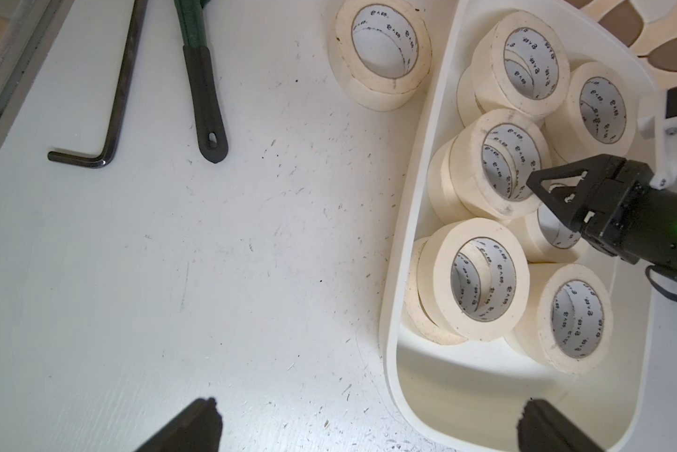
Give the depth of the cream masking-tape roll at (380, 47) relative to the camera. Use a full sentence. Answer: Relative to the camera, the cream masking-tape roll at (380, 47) sits at a depth of 387 millimetres.
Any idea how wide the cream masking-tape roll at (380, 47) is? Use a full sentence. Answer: To fit around the cream masking-tape roll at (380, 47), the fingers should spread 112 millimetres.
